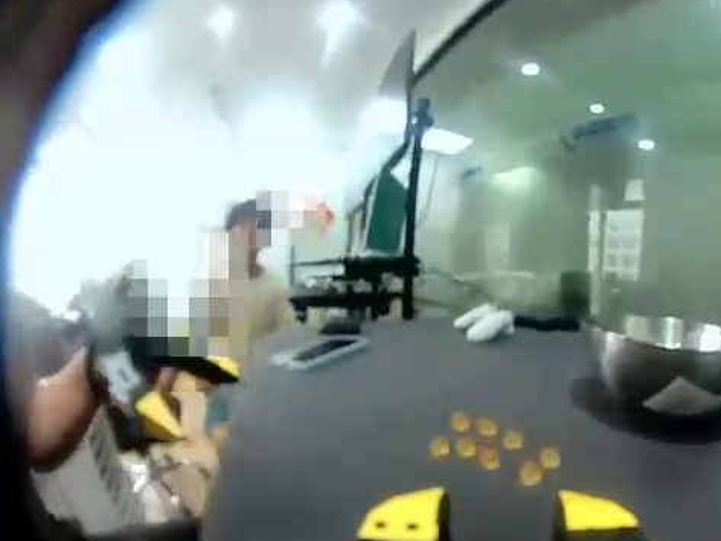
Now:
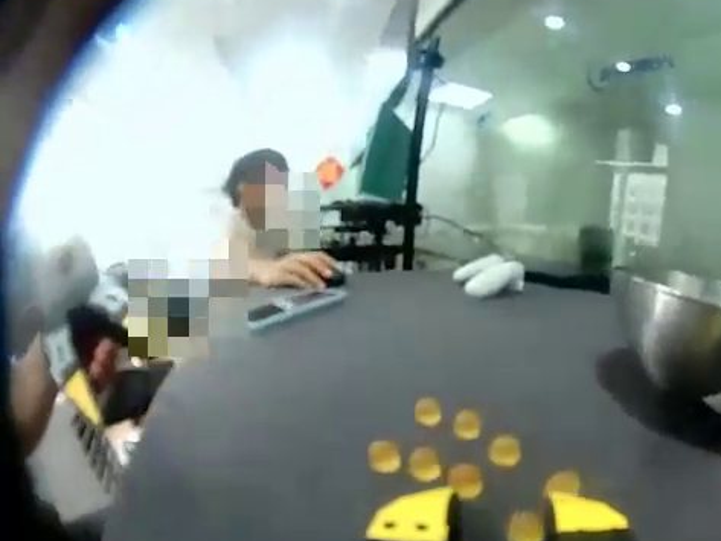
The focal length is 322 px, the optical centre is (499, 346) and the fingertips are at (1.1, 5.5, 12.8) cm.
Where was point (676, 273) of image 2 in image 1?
[629, 316]
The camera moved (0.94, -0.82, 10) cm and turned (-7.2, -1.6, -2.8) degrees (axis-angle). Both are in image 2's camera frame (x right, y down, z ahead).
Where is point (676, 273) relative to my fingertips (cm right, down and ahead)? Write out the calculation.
Same point in image 1: (629, 316)
Lens distortion: too large to triangulate
Depth: about 27.6 cm
Right of the camera: about 17.3 cm
Down from the camera: about -7.1 cm
From the fingertips = (right, down, depth) - fingertips = (17.3, -7.1, 27.6) - (1.1, 5.5, 12.8) = (16.2, -12.6, 14.8) cm
Is that point where the fingertips would close? no
